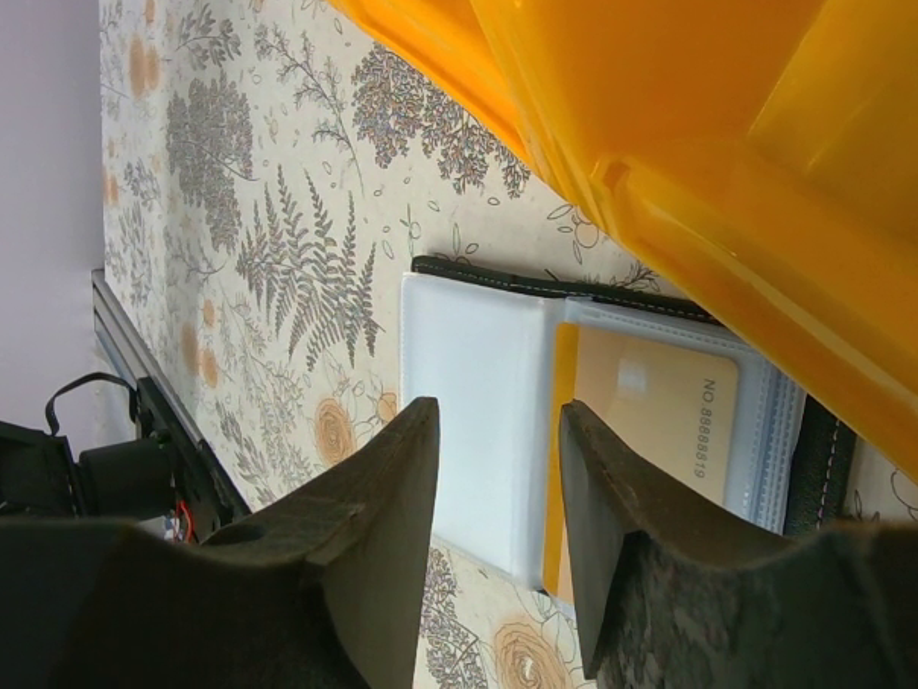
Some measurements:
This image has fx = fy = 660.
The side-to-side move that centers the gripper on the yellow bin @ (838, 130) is 7.0 cm to the right.
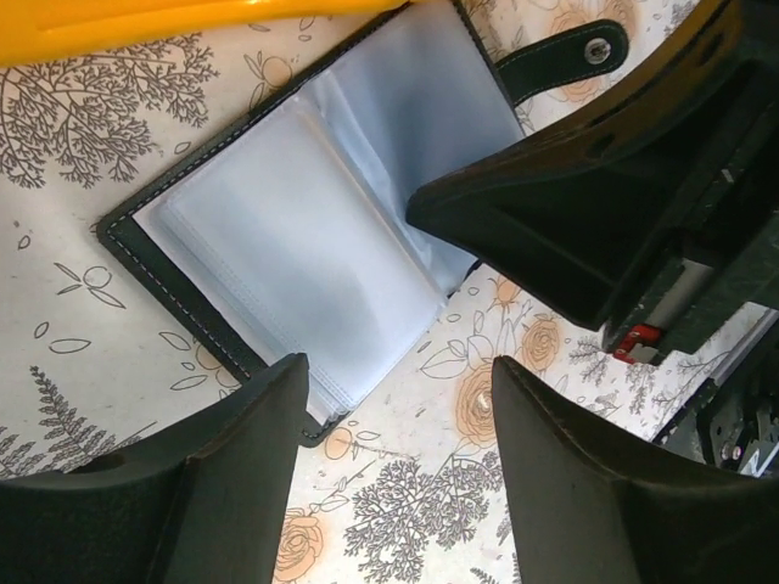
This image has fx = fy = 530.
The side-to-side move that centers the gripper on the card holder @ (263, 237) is 4.5 cm to the left.
